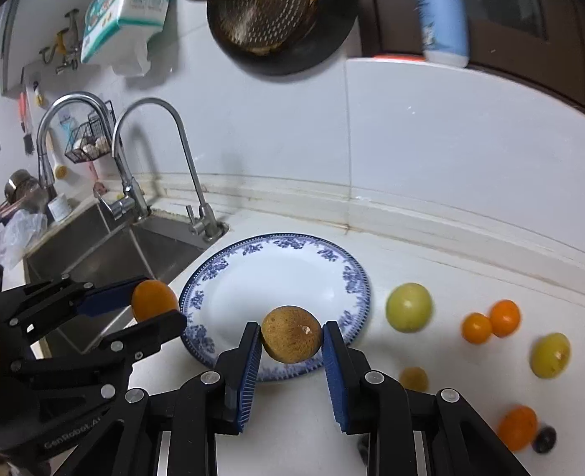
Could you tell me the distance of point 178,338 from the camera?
0.248 meters

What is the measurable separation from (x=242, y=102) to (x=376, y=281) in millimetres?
332

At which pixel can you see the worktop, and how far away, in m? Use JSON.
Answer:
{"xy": [475, 264], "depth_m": 0.290}

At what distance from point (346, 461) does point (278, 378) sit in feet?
0.303

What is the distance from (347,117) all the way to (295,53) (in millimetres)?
109

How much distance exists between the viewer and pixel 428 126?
0.261 metres

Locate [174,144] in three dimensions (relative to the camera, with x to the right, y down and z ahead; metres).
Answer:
(-0.259, -0.212, 0.504)

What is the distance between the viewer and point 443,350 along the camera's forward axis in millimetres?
202

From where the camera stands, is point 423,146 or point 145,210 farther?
point 145,210

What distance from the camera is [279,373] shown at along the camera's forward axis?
0.651 feet

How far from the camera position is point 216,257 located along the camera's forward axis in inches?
13.49

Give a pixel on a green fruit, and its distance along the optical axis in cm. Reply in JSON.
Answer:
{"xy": [408, 308], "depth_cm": 21.3}

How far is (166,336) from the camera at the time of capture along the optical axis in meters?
0.127

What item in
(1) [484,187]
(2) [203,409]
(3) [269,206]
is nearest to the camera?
(2) [203,409]

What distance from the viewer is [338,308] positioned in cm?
25.7

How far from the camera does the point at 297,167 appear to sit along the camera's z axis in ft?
1.293

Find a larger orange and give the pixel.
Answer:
[517, 426]

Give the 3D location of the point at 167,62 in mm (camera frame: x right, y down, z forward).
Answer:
(-242, -352, 377)

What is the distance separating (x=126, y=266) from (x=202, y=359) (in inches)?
12.87

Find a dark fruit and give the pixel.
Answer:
(544, 439)

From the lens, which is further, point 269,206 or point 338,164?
point 269,206

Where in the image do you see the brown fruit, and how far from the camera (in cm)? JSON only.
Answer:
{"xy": [291, 333], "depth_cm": 10.3}
